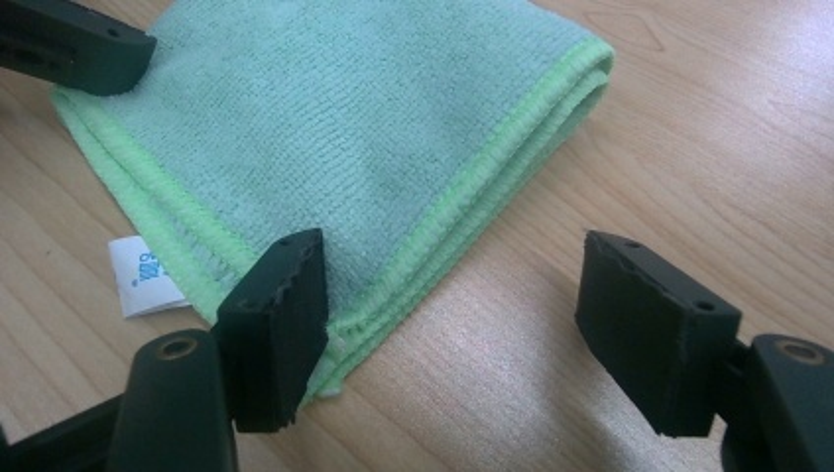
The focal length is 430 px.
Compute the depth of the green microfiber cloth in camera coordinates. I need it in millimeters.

Around 110 millimeters.

